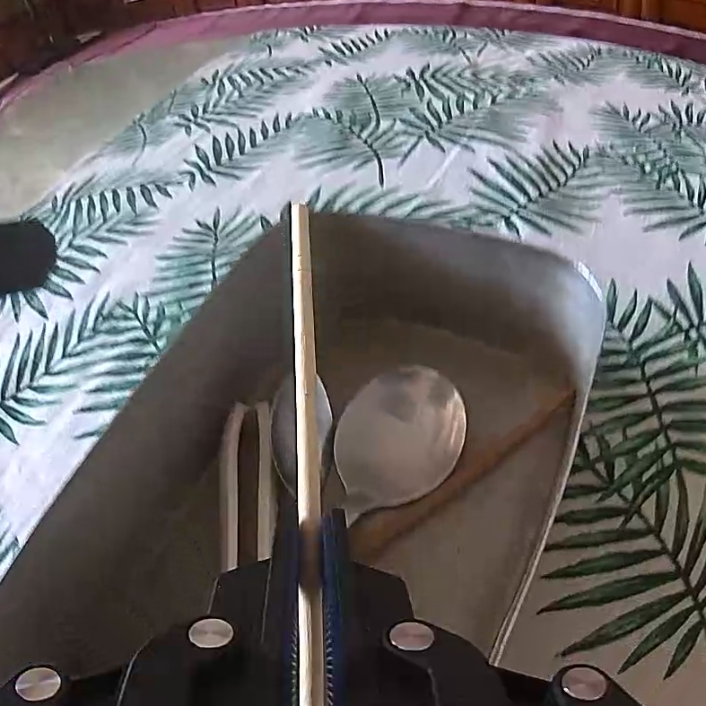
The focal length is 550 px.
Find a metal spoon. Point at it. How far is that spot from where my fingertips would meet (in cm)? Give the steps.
Where the fingertips would meet: at (313, 542), depth ≈ 12.9 cm
Metal spoon: at (405, 431), depth ≈ 17.3 cm
Ahead = object depth − fingertip depth = 17.3 − 12.9 = 4.4 cm
Right of the fingertips ≈ 3.0 cm
Down from the fingertips ≈ -2.3 cm
Straight-line distance = √(ahead² + right² + down²) = √(4.4² + 3.0² + (-2.3)²) = 5.8 cm
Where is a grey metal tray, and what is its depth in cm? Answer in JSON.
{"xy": [571, 360], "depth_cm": 17.7}
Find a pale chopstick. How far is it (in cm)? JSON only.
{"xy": [303, 360], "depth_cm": 14.8}
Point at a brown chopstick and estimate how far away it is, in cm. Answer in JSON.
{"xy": [473, 467], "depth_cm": 17.8}
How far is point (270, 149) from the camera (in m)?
0.35
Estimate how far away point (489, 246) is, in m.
0.17
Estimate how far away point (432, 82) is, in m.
0.37
